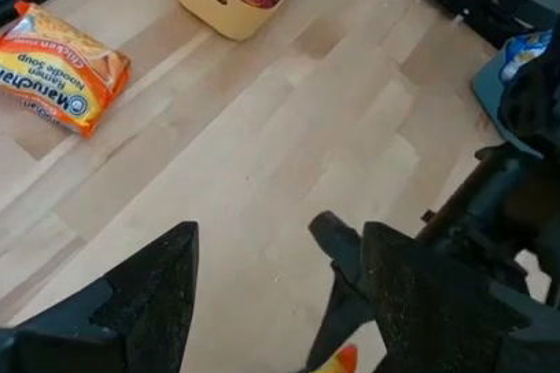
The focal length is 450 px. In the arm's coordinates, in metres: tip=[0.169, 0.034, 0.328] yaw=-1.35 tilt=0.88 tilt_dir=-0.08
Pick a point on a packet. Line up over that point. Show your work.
Packet: pixel (63, 74)
Going straight down, the gripper lands at: (121, 348)
Offset right in the image ≈ -0.090 m
Offset up in the image ≈ 0.246 m
Image right, in the arm's axes = (cos(yaw), sin(yaw)) = (cos(-1.35), sin(-1.35)) = (0.219, -0.976)
Image up, in the arm's axes = (-sin(yaw), cos(yaw)) = (0.976, 0.219)
Move = offset right × image right + offset up × image up = -0.090 × (0.219, -0.976) + 0.246 × (0.976, 0.219) = (0.220, 0.142) m
New position = tip + move = (0.169, 0.034) + (0.220, 0.142) = (0.389, 0.176) m
Length of the move = √(0.220² + 0.142²) = 0.262 m
Lined up to begin with (within 0.02 m)? 0.262 ≥ 0.02, so no
